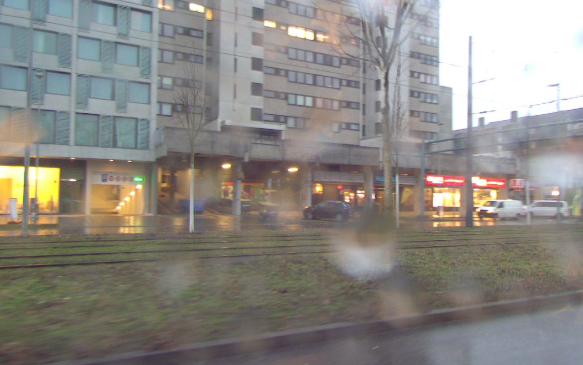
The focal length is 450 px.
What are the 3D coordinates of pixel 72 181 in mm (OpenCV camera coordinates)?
(-17278, -96, 35356)

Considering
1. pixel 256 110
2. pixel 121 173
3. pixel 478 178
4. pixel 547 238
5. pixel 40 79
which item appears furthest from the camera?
pixel 478 178

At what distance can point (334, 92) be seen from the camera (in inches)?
2311

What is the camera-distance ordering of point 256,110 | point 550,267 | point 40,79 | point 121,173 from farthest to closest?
point 256,110
point 121,173
point 40,79
point 550,267

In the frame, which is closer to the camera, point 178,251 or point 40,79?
point 178,251

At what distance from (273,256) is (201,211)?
99.1 feet

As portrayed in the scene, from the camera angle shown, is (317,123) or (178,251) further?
(317,123)

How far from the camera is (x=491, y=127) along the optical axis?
36.1m

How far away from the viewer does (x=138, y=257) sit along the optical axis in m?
7.84

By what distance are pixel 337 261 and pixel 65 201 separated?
106 feet

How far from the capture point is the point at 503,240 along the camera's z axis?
522 inches

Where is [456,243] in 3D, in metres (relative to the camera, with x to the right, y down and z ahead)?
(4.45, 1.58, 12.04)

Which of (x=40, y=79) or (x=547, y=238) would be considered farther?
(x=40, y=79)

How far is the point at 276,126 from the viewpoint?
47.9 metres

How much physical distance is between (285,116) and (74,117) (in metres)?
26.0

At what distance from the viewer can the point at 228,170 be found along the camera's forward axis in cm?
4524

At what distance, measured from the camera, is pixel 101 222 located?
36.2 metres

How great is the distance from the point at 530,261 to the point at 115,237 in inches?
405

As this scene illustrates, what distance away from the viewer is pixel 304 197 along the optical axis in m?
43.5

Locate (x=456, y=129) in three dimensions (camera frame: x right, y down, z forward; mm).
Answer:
(14487, -4463, 39300)

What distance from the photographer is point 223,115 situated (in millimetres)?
48797

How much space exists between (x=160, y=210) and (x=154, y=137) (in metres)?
6.36

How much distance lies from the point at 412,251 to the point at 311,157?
31.7m
